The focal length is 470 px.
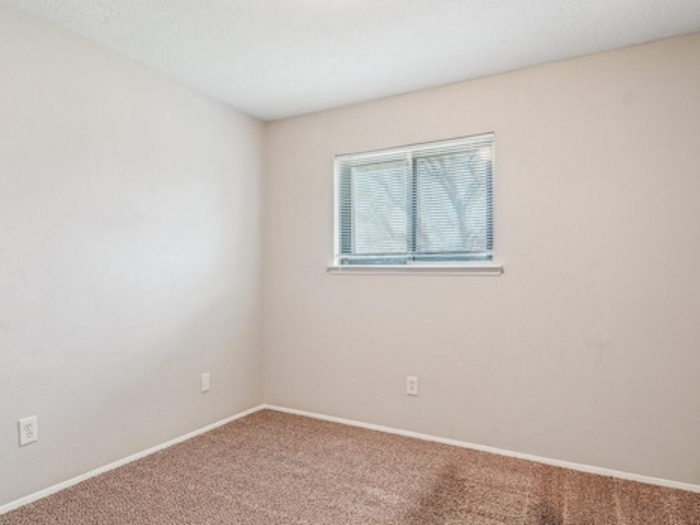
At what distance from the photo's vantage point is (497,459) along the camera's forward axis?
9.05ft

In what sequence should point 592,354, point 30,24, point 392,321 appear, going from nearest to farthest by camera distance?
1. point 30,24
2. point 592,354
3. point 392,321

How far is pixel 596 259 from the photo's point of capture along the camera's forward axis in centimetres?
266

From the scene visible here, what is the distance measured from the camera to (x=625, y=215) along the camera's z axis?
2.60 metres

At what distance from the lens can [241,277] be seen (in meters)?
3.49

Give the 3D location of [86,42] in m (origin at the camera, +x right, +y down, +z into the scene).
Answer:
(-1.38, -1.15, 2.39)

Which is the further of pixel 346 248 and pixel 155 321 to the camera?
pixel 346 248

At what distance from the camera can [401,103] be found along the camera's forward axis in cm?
324

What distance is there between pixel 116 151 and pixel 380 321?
6.42 ft

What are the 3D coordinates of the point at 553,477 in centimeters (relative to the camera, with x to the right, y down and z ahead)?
(106, 114, 254)

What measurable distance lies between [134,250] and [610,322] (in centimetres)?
267

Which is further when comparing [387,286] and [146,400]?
[387,286]

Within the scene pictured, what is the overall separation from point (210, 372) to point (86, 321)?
1024 millimetres

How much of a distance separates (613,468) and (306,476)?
5.39 feet

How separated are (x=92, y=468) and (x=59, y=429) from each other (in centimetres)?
32

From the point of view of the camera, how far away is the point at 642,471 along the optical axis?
2535 mm

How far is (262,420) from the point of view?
11.0ft

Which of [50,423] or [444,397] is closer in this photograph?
[50,423]

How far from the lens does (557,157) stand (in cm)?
277

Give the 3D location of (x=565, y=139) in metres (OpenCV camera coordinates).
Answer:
(1.20, -0.69, 2.75)

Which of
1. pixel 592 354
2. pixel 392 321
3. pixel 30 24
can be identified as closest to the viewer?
pixel 30 24

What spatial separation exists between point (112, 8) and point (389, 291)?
7.32 ft

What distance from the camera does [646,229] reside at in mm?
2558
